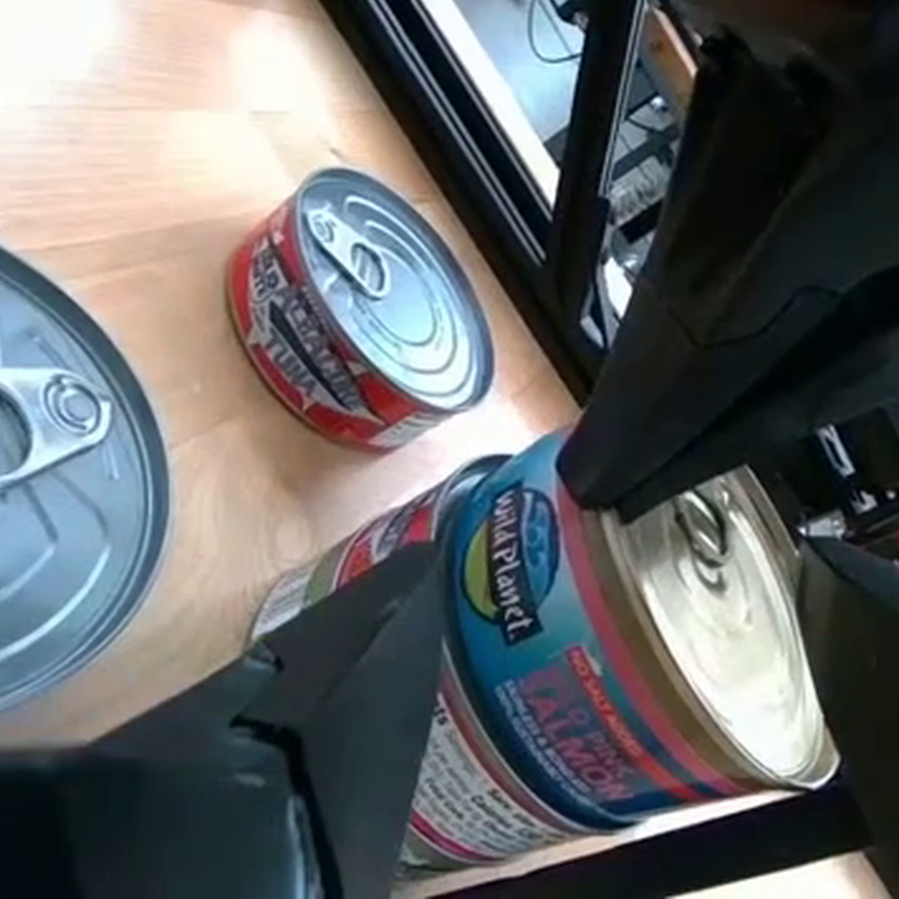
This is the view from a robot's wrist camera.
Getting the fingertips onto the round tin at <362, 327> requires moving 0.058 m to the left, 0.004 m up and 0.137 m forward.
